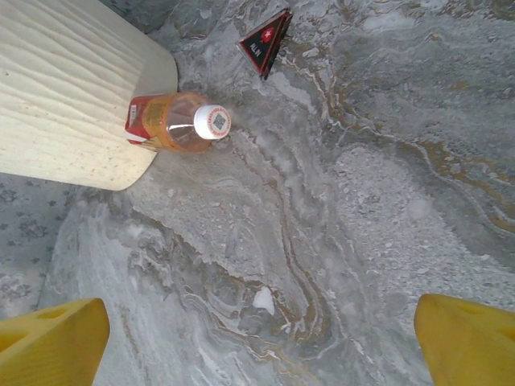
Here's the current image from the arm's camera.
[request] is the red-labelled bottle seen at 174,120 over 7.5 cm wide
Write 1 for yes and 0 for no.
[reply] 0
[request] What's the camera's distance to the red-labelled bottle seen at 174,120? Give it in cm. Roughly is fine.
[reply] 29 cm.
